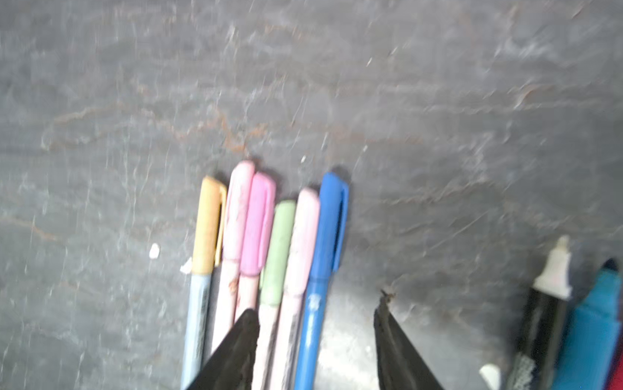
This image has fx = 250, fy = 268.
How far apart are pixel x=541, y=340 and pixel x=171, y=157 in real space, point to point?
240 mm
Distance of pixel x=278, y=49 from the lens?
173 mm
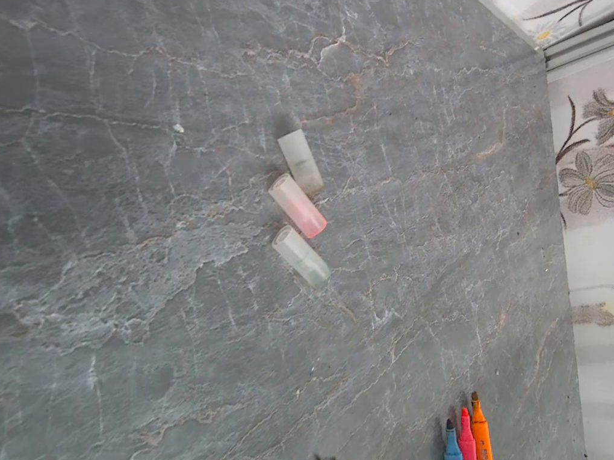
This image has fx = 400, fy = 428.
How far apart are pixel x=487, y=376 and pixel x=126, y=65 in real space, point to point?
373 mm
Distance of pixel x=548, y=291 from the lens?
504 mm
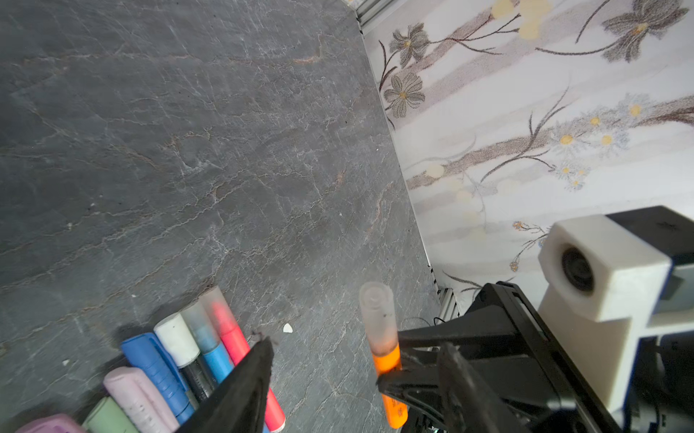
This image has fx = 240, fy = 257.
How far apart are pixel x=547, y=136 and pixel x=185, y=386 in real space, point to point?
674 mm
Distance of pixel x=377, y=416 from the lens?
332 mm
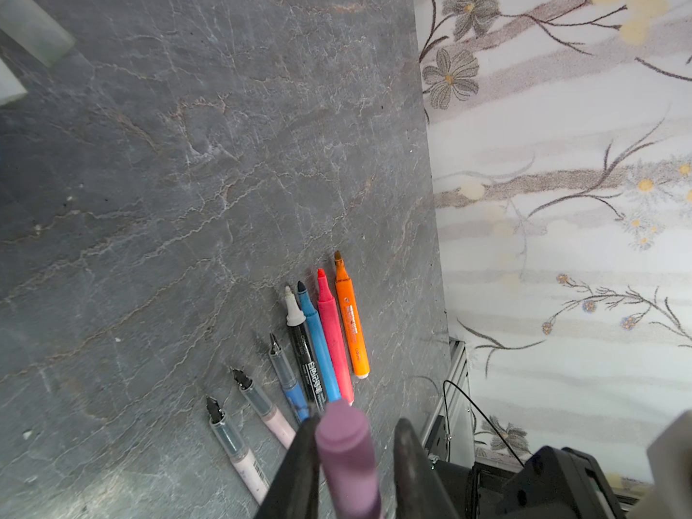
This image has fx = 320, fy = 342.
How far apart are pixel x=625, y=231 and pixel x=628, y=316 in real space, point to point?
145 mm
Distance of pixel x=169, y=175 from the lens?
173 mm
